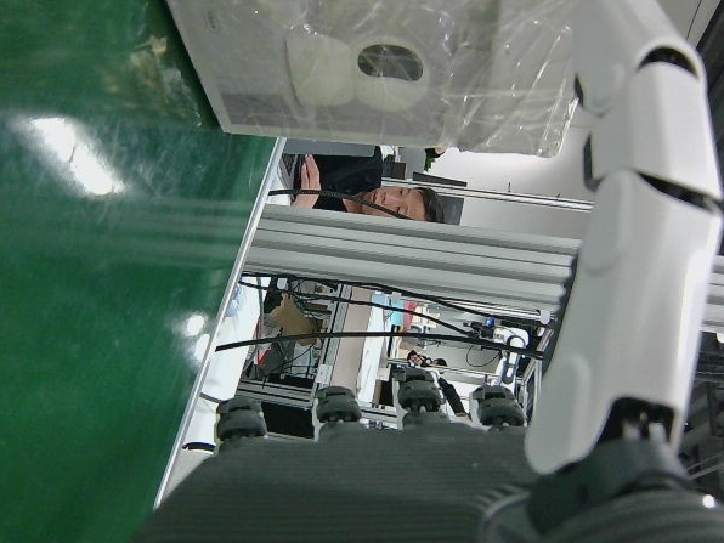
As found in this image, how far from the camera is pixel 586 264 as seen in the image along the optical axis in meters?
0.08

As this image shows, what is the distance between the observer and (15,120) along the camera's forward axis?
151mm

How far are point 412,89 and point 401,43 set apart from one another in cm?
2.3

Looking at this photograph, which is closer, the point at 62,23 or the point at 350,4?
the point at 62,23

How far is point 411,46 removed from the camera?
207 millimetres

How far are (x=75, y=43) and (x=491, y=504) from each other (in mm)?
173

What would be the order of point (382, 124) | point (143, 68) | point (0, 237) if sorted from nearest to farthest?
point (0, 237) → point (143, 68) → point (382, 124)

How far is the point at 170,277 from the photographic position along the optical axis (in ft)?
0.83

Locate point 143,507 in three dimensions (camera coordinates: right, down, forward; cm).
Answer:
(-10.0, 10.8, 25.7)

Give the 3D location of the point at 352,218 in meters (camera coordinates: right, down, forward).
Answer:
(-0.008, -0.048, 0.512)

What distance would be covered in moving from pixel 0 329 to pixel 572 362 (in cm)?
15.2

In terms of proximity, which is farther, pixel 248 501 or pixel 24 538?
pixel 24 538

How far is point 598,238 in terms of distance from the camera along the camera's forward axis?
0.08 metres

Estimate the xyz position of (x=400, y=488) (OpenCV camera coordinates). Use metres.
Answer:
(0.006, 0.033, 0.086)

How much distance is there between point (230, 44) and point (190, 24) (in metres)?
0.02

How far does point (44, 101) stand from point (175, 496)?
0.13 metres

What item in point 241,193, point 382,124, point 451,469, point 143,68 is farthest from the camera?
point 241,193

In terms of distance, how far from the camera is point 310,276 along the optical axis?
505 millimetres

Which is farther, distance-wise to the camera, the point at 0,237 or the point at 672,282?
the point at 0,237

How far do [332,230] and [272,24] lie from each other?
300 mm

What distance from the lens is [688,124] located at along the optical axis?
0.08m

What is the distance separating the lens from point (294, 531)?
0.08m

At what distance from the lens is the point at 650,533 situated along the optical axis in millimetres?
62
